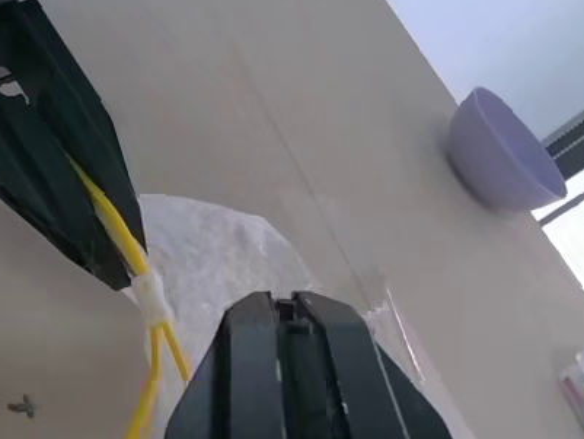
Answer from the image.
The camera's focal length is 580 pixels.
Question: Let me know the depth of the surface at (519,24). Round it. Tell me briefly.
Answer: I'd say 87 centimeters.

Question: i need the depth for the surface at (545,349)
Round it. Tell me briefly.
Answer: Estimated at 48 centimeters.

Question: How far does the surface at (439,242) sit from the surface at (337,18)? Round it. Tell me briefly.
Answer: 28 centimeters

